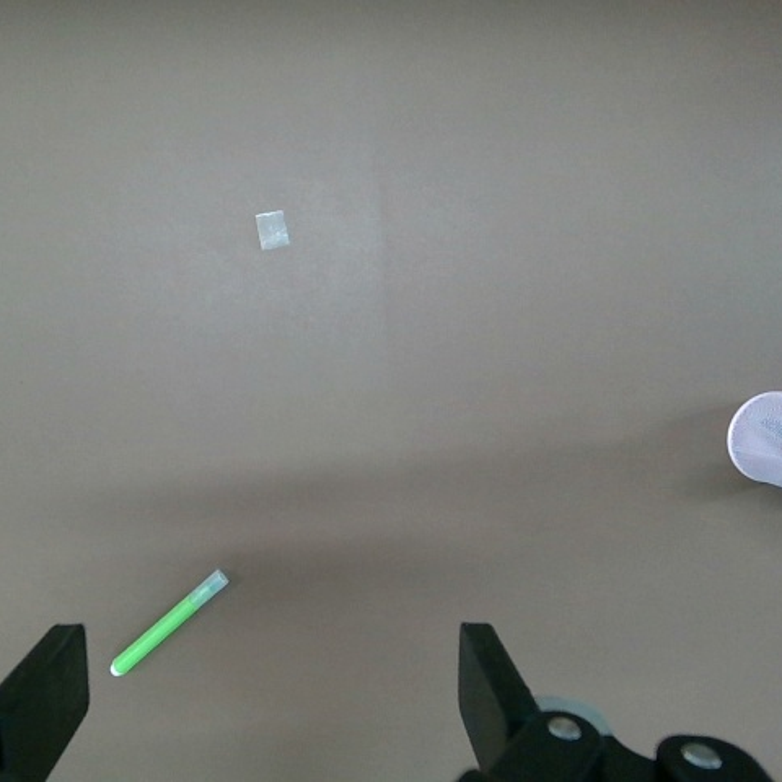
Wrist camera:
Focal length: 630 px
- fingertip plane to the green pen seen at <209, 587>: 38.2 cm.
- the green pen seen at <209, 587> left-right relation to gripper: Left.
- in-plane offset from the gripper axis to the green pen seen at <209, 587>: Left 8.3 cm, down 13.9 cm.
